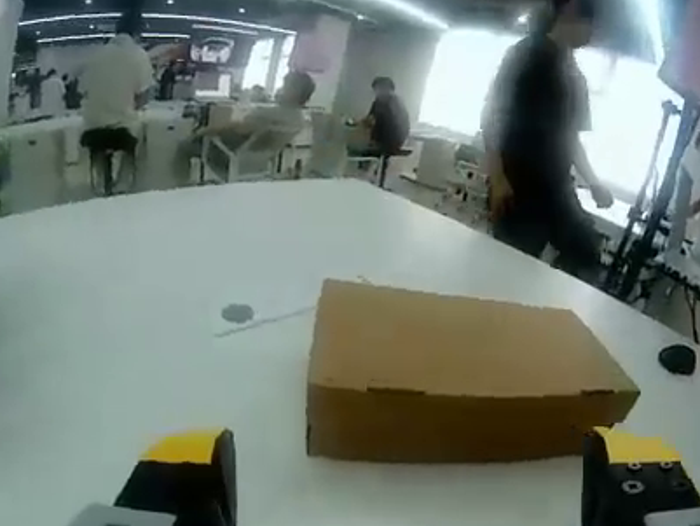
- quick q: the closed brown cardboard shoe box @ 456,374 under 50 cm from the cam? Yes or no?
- Yes
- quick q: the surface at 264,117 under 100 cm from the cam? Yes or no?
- No
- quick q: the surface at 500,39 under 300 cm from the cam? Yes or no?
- No
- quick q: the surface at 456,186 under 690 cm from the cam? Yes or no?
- Yes
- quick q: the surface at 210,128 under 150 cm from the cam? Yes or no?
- No
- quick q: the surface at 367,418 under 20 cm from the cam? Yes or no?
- No
